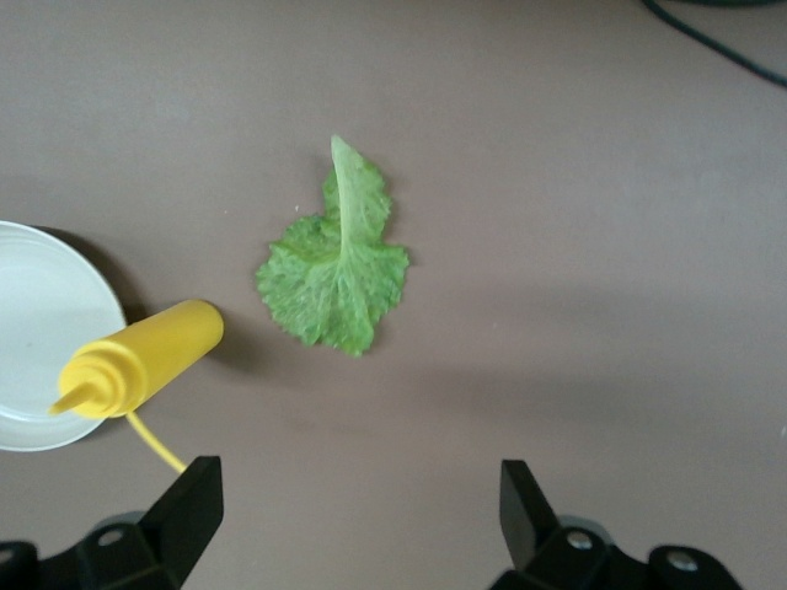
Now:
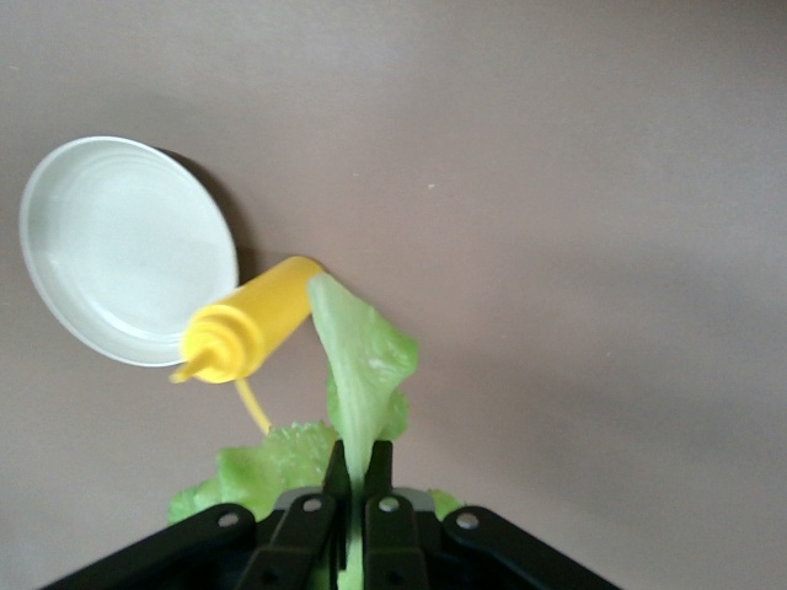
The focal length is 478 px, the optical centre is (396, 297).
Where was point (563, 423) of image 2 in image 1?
[474, 404]
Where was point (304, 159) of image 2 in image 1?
[175, 209]
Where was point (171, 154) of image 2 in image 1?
[43, 228]
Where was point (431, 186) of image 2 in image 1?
[297, 210]
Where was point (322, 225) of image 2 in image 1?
[205, 267]
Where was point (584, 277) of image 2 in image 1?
[453, 262]
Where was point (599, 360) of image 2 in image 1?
[488, 336]
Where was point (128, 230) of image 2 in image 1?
[9, 313]
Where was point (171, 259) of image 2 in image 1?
[60, 333]
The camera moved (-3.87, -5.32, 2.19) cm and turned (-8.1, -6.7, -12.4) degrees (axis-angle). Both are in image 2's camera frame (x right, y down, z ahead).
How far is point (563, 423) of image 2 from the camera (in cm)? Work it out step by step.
In image 1: (474, 404)
Lens distortion: small
With the camera's turn undone = (474, 404) rotated by (8.1, 6.7, 12.4) degrees = (512, 357)
Disparity in y = 357 - 423 = -66 px
Pixels from centre = 357 - 297 = 60 px
Depth = (focal length × move down - pixels from centre × move ahead) / disparity = (478 × (-5.32) - 60 × 2.19) / (-66) = (-2542.96 - 131.4) / (-66) = -2674.36 / (-66) = 40.5 cm
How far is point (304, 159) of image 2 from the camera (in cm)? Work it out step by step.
In image 1: (175, 209)
Lens distortion: small
With the camera's turn undone = (175, 209) rotated by (8.1, 6.7, 12.4) degrees = (262, 103)
Disparity in y = 103 - 159 = -56 px
Pixels from centre = 103 - 297 = -194 px
Depth = (focal length × move down - pixels from centre × move ahead) / disparity = (478 × (-5.32) - (-194) × 2.19) / (-56) = (-2542.96 - (-424.86)) / (-56) = -2118.1 / (-56) = 37.8 cm
